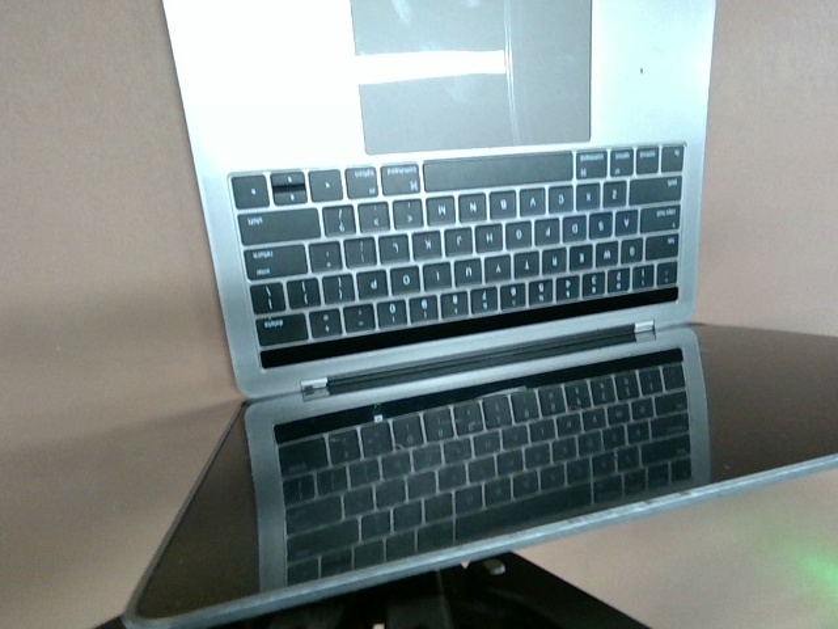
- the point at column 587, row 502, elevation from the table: 180 millimeters
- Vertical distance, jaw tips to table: 141 millimeters
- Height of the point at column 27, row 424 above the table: 0 millimeters
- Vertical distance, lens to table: 281 millimeters
